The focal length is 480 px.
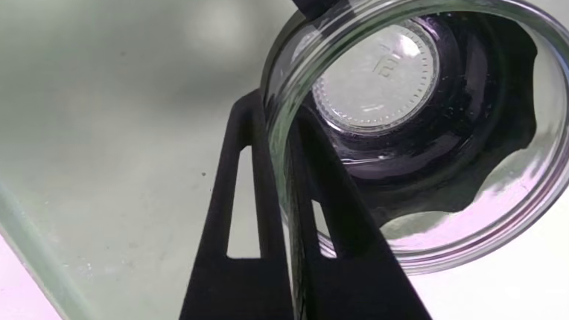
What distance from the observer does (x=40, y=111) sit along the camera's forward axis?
199 millimetres

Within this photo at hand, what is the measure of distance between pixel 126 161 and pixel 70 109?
0.034m

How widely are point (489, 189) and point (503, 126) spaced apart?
0.017 metres

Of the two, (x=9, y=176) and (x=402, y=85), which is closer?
(x=402, y=85)

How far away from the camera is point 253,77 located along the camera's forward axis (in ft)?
0.720

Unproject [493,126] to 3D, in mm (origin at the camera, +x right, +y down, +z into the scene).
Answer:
(57, -9, 138)

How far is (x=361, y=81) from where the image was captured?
0.144m

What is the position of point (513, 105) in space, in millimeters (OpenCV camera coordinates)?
(61, -15, 135)

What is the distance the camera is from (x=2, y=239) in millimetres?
214

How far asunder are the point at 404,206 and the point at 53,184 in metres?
0.155

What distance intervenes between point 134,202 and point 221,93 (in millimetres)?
66

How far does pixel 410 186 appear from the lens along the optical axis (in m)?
0.143

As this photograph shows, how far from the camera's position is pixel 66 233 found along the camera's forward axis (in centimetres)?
21.9

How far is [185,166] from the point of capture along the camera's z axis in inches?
8.82

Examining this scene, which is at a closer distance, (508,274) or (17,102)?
(17,102)

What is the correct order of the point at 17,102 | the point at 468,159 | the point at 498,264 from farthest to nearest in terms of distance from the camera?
the point at 498,264 > the point at 17,102 > the point at 468,159

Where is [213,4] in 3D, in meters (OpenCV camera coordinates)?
(-0.031, -0.068, 0.205)

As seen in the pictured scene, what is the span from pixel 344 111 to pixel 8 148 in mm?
150

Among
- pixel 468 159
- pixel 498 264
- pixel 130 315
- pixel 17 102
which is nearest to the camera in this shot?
pixel 468 159

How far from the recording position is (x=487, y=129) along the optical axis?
13.9cm

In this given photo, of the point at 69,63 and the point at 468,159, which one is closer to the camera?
the point at 468,159

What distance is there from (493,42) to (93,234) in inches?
7.27

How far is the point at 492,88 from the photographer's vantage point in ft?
0.448
